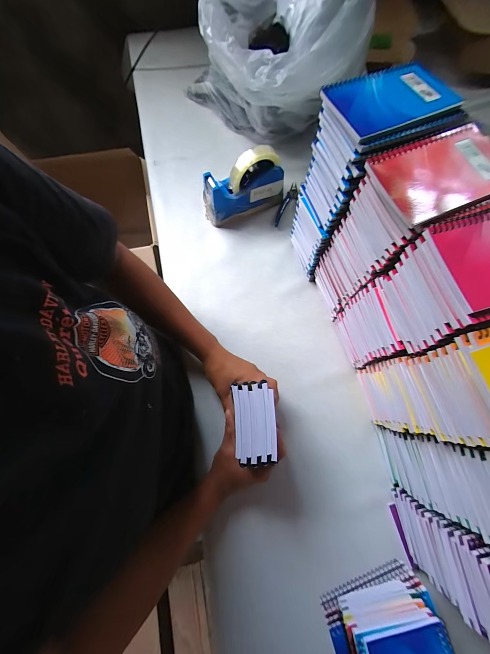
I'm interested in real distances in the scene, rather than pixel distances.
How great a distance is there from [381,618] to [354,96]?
1.834 feet

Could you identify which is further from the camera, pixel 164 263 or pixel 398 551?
pixel 164 263

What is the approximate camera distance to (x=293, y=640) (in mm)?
349

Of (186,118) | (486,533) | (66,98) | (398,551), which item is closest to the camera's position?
(486,533)

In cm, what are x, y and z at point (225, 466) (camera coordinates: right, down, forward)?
(-2.7, 18.9, 34.2)

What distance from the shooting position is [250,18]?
46.7cm

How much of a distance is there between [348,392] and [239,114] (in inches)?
24.72

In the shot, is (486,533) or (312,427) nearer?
(486,533)

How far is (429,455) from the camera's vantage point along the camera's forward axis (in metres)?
0.304

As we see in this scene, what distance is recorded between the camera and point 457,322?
218mm

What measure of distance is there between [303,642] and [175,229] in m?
0.701

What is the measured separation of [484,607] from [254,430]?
280 mm

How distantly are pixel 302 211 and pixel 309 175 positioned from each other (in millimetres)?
61

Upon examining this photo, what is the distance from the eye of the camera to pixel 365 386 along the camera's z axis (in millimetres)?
432

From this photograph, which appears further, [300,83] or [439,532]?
[300,83]

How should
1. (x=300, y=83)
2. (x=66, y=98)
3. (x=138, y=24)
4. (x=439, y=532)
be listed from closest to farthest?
(x=439, y=532)
(x=300, y=83)
(x=138, y=24)
(x=66, y=98)

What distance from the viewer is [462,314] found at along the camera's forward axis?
0.209 metres

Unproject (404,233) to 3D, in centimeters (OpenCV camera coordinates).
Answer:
(15.7, -9.2, 24.9)

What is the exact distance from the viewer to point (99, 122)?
899 mm

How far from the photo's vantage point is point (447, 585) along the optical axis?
0.298 meters

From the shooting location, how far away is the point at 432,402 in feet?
0.874

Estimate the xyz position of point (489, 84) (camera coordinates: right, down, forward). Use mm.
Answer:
(620, -614, 641)

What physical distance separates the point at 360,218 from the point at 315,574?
488mm
